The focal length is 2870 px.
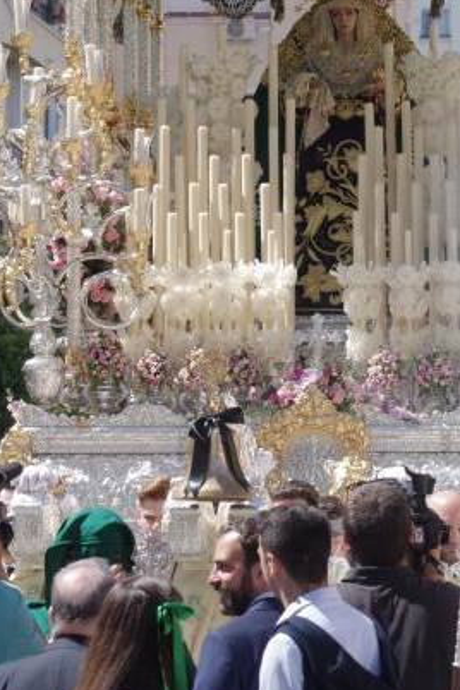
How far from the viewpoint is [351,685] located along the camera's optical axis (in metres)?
7.41

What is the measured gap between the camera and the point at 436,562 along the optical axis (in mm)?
8820

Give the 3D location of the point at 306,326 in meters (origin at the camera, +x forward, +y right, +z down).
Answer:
(19.29, 0.51, -0.12)

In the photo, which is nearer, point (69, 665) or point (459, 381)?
point (69, 665)

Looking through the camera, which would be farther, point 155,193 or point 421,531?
point 155,193

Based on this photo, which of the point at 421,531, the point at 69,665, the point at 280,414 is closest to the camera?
the point at 69,665

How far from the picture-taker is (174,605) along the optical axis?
249 inches

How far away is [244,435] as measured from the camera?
15454 millimetres

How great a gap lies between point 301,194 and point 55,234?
8.46ft

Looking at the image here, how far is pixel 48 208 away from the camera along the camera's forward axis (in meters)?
18.6

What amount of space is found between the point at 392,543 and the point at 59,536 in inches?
39.9

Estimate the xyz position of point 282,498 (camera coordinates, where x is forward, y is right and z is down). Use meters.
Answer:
(9.40, 0.17, 0.50)

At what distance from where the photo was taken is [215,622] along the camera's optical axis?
11330mm

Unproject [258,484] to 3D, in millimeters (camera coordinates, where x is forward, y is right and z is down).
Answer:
(16584, 164, 805)

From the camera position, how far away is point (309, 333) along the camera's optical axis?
19.1 meters

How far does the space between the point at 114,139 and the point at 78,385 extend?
207 cm

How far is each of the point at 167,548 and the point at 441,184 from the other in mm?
7331

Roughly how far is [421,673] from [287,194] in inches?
436

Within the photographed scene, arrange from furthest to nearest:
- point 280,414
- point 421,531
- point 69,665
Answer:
point 280,414, point 421,531, point 69,665

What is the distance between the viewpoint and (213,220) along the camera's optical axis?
18.9 metres

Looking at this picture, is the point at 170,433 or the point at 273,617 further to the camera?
the point at 170,433

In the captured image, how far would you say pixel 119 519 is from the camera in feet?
28.4

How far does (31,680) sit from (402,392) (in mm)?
11774
